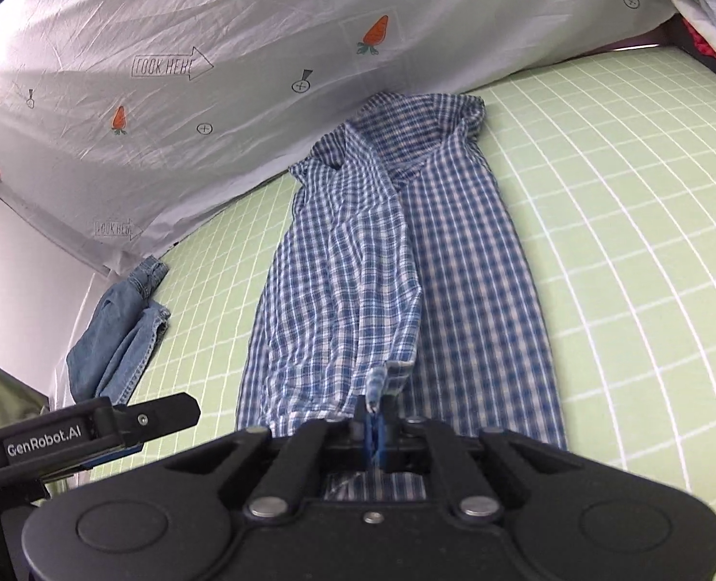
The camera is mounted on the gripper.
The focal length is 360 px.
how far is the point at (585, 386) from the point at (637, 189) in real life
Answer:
19 cm.
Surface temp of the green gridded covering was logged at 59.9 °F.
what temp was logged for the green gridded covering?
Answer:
It was logged at 59.9 °F.
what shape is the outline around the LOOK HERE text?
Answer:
An arrow pointing right
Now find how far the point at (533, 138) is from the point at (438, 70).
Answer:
21 cm.
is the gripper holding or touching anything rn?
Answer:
Yes, it's pinching part of the blue-and-white plaid garment.
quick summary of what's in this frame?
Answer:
A black gripper is working on a blue-and-white plaid garment laid on a green grid-patterned surface, with folded denim to the left and a printed pale sheet behind.
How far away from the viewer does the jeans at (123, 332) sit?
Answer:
56 cm.
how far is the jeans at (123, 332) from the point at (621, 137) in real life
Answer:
80 cm.
